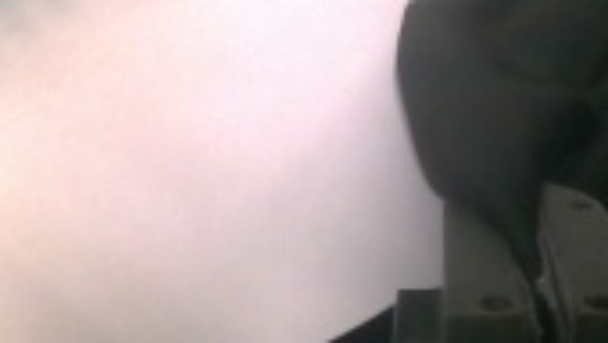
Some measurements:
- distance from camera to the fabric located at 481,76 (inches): 7
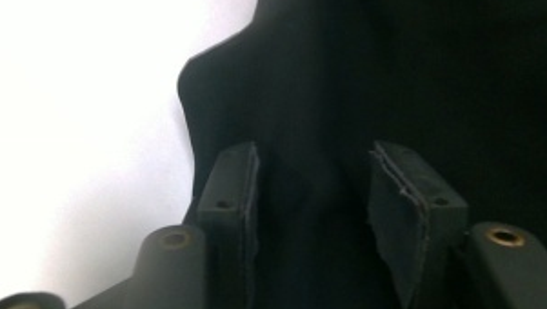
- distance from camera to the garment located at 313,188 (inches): 5
